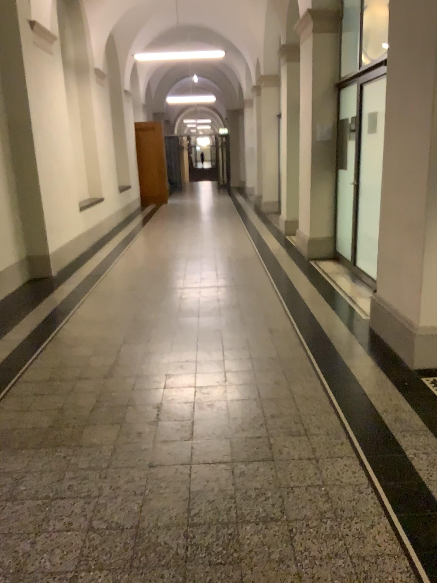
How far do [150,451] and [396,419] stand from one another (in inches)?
52.4

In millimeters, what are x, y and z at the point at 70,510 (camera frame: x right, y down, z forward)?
(-636, 942, 2084)

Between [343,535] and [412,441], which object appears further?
[412,441]

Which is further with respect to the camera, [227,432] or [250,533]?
[227,432]

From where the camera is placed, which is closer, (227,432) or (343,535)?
(343,535)

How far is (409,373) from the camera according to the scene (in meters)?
3.14

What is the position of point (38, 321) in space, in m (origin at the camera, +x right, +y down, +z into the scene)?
(-1.65, 0.29, 4.44)

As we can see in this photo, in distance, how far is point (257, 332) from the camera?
13.2 feet

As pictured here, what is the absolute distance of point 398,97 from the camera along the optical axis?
3.19 m

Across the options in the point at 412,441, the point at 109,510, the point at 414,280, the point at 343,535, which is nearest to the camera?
the point at 343,535

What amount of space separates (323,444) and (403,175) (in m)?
1.93

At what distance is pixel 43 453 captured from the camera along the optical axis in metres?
2.49

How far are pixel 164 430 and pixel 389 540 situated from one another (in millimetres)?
1254

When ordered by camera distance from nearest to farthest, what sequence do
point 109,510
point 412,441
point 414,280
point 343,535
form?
point 343,535, point 109,510, point 412,441, point 414,280

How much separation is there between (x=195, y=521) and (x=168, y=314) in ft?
8.80

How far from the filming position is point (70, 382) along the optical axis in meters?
3.26

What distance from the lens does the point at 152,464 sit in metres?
2.37

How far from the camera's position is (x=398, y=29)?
3.03 metres

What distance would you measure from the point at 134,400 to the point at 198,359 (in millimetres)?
688

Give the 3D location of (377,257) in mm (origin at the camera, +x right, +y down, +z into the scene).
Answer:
(1178, -241, 3623)

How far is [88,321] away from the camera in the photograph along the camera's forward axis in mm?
4469

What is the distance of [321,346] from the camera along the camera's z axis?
12.2 feet

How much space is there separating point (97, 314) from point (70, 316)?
26 centimetres
